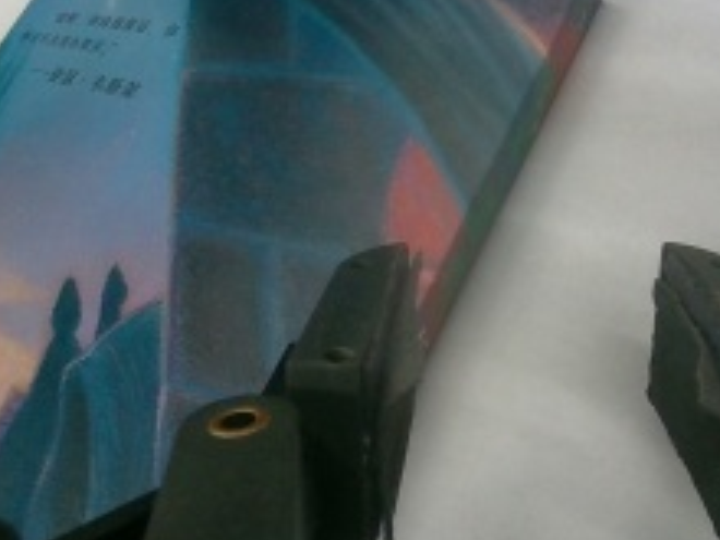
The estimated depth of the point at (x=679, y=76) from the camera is 139 millimetres.
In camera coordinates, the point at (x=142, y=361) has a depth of 141 millimetres.
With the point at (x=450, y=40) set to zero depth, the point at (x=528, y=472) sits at -25 millimetres.
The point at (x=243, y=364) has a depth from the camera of 134 millimetres.
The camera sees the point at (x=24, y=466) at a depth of 144 millimetres.
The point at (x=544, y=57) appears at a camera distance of 140 millimetres.
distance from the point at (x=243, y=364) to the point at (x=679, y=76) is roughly 104 millimetres
